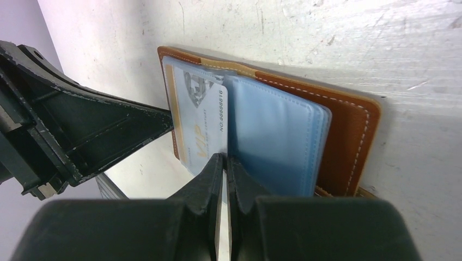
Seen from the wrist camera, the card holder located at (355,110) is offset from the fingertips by five centimetres to the right.
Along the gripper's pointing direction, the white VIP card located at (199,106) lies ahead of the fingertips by three centimetres.
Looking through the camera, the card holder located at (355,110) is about nine centimetres away.
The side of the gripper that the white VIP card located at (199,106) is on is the left.
